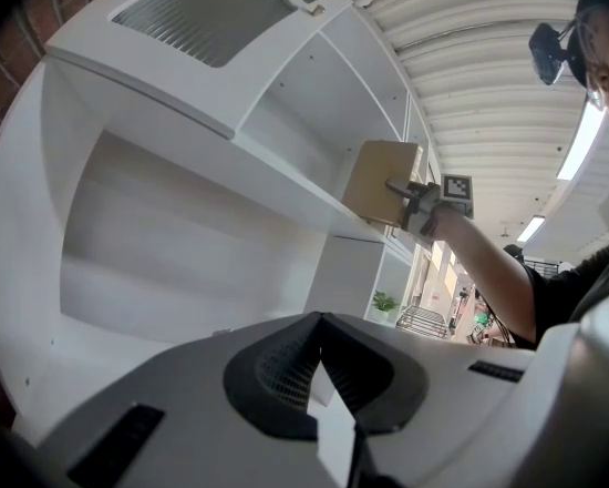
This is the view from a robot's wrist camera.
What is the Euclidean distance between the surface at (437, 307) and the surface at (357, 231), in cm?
301.0 cm
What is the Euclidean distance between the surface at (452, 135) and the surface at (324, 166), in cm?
200.3 cm
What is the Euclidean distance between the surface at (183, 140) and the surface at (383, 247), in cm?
47.5 cm
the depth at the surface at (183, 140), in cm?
19.1 cm
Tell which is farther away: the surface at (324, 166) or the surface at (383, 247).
The surface at (324, 166)
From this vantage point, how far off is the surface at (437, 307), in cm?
224.7 cm
